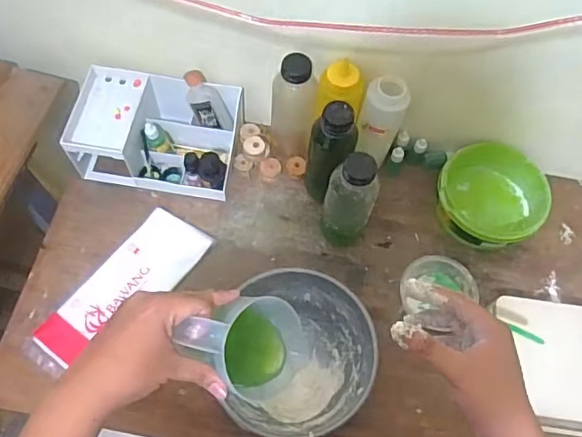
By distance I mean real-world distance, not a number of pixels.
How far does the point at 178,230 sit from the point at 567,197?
0.614 metres

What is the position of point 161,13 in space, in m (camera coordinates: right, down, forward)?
(-0.179, -0.283, 0.720)

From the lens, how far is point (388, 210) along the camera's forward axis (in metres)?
0.820

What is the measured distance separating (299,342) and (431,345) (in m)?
0.160

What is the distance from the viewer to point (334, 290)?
66.2 cm

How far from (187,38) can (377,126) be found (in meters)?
0.302

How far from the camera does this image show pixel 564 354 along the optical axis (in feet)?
2.242

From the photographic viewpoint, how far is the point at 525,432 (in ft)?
1.381

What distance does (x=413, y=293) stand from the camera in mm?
494

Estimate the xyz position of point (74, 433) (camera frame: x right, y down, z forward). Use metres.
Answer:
(-0.164, 0.163, 0.394)

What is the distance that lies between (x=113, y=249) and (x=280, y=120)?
1.003ft

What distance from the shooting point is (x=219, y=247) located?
76.7 cm

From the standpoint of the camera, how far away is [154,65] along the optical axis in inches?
30.62

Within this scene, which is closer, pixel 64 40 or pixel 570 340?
pixel 570 340

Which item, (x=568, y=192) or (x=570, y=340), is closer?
(x=570, y=340)

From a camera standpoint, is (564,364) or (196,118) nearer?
(564,364)

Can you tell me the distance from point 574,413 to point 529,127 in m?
0.464

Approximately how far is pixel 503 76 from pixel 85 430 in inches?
31.50

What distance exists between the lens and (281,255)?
76.8 centimetres

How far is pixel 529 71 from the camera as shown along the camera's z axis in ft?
2.771

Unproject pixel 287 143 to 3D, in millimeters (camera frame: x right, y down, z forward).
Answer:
(-6, -115, 808)
